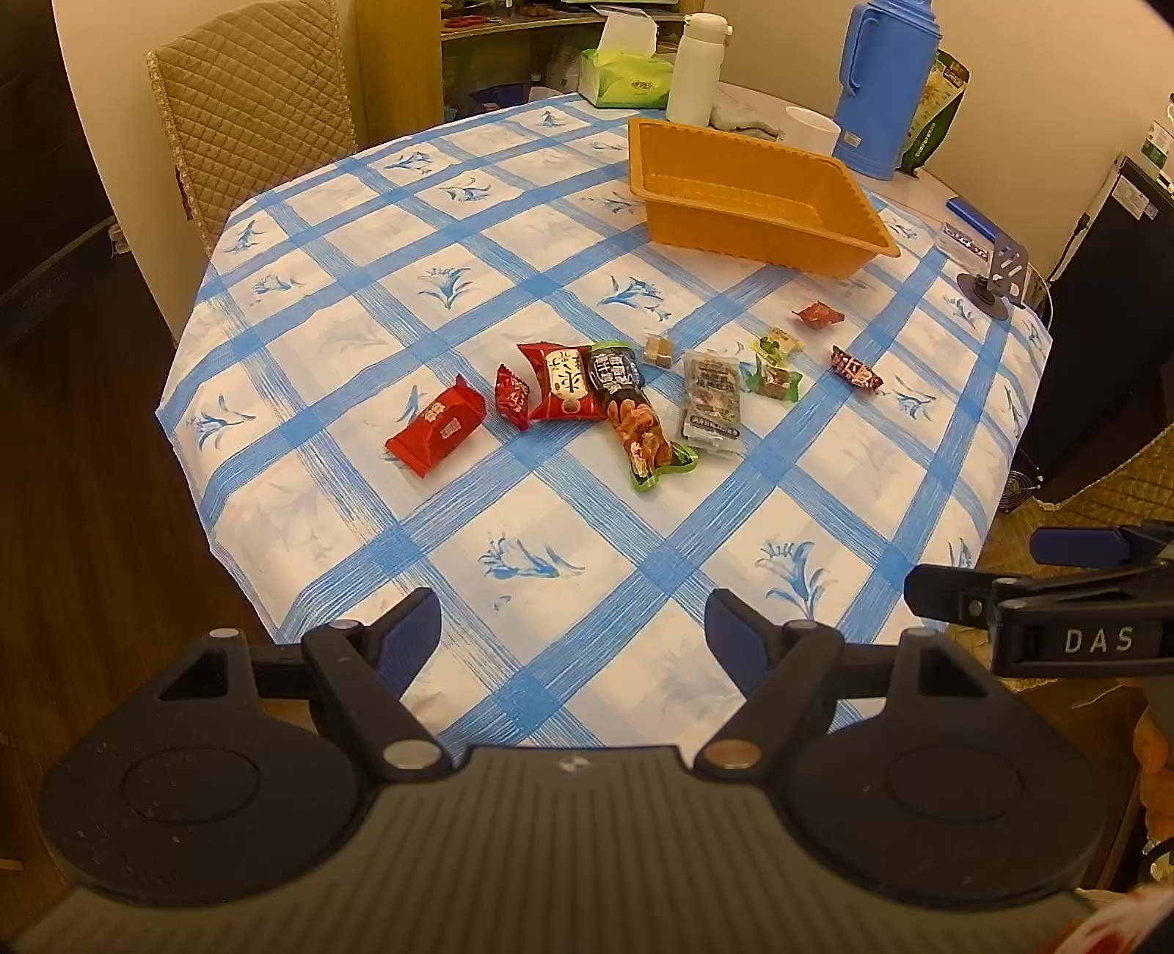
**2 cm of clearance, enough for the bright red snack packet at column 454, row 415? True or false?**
False

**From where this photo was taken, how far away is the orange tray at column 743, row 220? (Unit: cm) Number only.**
45.1

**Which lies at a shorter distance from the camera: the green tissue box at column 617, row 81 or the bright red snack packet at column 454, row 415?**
bright red snack packet

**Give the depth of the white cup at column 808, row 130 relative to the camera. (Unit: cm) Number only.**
58.7

